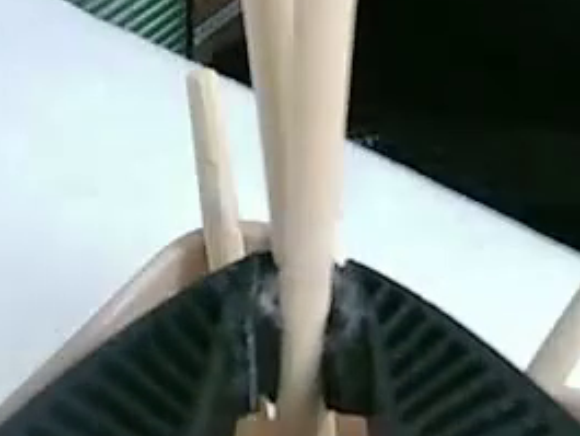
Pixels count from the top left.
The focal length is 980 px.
<question>What distance separates the point at (68, 220) from the camera? [inches]</question>
<answer>14.0</answer>
<question>Check the photo: how much farther is the point at (14, 220) than the point at (462, 380)? [inches]</question>
<answer>9.6</answer>
<question>Work out how far the point at (47, 318) is from the camera's viewpoint. [inches]</question>
<answer>12.9</answer>
